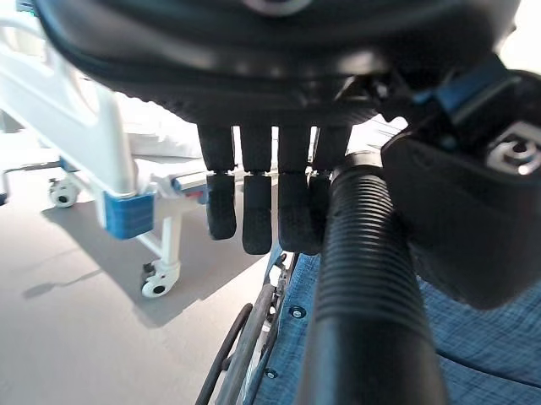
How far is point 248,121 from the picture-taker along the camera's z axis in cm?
7.8

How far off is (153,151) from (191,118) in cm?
40.2

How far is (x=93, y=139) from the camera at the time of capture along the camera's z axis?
375 mm

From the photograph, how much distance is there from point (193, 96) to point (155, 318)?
0.71 m

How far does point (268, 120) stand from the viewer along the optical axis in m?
0.08

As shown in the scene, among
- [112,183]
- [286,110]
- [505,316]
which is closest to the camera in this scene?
[286,110]

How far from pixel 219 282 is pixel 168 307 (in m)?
0.16

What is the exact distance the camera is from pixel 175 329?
626mm

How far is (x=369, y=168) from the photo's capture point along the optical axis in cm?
8.1

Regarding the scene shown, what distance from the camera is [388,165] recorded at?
2.61 inches

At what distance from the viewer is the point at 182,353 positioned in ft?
1.91

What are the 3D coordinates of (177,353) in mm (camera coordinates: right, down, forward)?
(-236, 318, 579)

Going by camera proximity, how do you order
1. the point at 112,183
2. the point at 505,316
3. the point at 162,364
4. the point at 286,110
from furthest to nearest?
the point at 162,364
the point at 112,183
the point at 505,316
the point at 286,110

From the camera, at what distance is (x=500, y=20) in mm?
46

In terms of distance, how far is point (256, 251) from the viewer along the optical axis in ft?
0.41

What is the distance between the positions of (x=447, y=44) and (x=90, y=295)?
2.672 ft

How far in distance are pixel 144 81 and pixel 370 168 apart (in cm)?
6.5

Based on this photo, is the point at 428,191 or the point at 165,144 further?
the point at 165,144

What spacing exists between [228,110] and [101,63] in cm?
2.8

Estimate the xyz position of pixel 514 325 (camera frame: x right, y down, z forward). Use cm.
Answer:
(17.2, 8.4, 18.9)

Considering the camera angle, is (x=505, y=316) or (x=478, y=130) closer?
(x=478, y=130)

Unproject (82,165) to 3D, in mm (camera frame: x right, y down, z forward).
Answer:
(-318, -74, 408)
